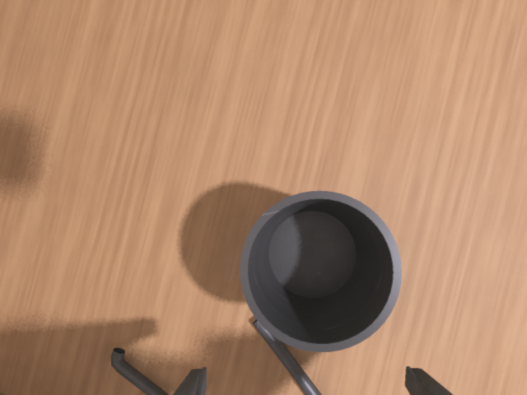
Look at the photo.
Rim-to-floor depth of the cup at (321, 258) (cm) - 5.5cm
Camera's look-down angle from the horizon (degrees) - 85 degrees
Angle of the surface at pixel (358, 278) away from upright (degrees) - 6 degrees
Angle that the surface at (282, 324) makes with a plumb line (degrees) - 2 degrees
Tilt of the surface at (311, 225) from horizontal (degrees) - 0 degrees
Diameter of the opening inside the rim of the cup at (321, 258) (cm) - 5.0cm
